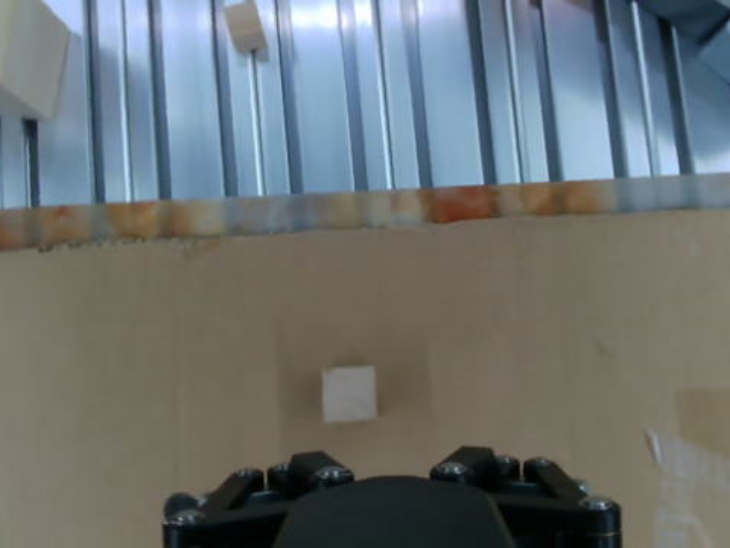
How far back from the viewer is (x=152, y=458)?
1.297 feet

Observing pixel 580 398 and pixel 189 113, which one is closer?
pixel 580 398

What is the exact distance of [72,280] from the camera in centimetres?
41.2

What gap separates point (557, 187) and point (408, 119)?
101mm

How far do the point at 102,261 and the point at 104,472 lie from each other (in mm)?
121

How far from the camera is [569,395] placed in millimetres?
390

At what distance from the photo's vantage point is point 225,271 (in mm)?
410

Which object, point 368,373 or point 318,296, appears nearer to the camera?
point 368,373

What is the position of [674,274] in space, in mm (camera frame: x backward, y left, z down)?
(-399, -183, 0)

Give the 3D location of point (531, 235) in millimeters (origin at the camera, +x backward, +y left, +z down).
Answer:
(-406, -99, -23)

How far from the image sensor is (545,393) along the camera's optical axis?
0.39 meters

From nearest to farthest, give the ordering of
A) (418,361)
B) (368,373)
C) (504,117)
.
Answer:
1. (368,373)
2. (418,361)
3. (504,117)

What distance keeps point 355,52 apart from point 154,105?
0.13 m

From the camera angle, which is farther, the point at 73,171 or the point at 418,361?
the point at 73,171

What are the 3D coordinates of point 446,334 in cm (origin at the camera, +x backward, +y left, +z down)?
(-39.8, -4.7, 3.5)

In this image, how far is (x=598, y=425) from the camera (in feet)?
1.27

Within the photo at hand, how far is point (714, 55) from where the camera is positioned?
0.41 m

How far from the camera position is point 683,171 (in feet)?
1.36

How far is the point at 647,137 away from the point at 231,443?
1.012 ft

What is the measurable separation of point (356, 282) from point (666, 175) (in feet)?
0.65

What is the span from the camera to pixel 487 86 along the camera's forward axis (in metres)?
0.43

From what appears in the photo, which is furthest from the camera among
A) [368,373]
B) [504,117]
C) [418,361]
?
[504,117]

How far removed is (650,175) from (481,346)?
0.488ft
